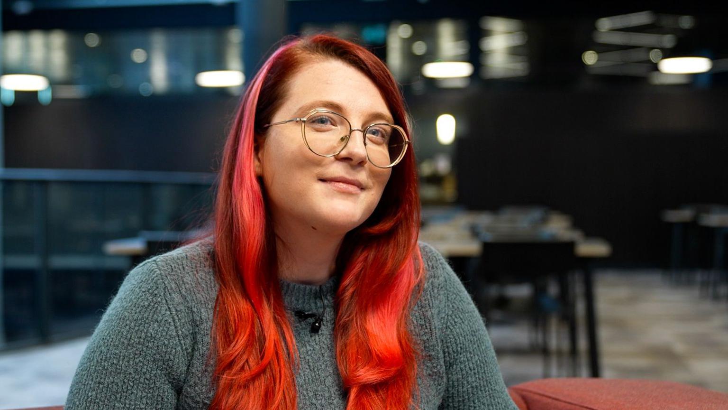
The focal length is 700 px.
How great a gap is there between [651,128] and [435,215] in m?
5.62

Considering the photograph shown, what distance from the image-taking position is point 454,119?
1098cm

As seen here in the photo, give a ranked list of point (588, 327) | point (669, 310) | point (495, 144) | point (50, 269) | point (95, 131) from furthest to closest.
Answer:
point (95, 131) → point (495, 144) → point (669, 310) → point (50, 269) → point (588, 327)

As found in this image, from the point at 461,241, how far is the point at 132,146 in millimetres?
9828

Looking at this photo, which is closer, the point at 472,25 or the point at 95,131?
the point at 472,25

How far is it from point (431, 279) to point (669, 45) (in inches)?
429

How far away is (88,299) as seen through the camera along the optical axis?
5.93 metres

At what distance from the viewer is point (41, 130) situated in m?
12.6

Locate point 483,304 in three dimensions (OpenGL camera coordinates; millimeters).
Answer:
(678, -562, -3986)

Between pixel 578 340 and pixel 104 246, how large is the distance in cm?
395

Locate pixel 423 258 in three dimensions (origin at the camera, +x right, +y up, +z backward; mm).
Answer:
(113, -102, -1350)

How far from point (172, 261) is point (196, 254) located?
0.05 metres

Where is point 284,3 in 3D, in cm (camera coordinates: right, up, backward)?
(-41, 104, -365)

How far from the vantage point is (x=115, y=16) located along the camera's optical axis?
306 inches

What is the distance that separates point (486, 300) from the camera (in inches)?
175

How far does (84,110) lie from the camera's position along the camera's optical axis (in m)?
12.6

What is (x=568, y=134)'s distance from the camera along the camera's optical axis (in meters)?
10.4

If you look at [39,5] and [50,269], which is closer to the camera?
[50,269]

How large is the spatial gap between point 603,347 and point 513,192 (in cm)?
546

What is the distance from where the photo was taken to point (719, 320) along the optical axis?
6.31 meters

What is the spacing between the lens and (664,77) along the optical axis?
10812 mm

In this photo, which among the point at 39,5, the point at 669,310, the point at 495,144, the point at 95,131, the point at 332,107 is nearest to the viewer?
the point at 332,107

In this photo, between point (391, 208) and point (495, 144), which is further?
point (495, 144)
